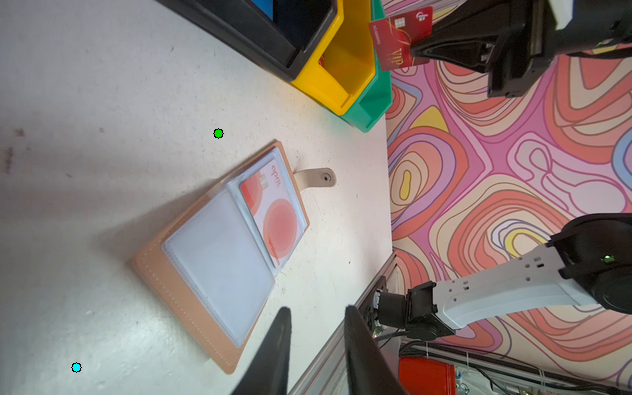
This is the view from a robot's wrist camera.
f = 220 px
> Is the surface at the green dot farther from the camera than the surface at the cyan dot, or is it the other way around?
the surface at the green dot
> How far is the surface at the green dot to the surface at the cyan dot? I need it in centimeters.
14.2 cm or so.
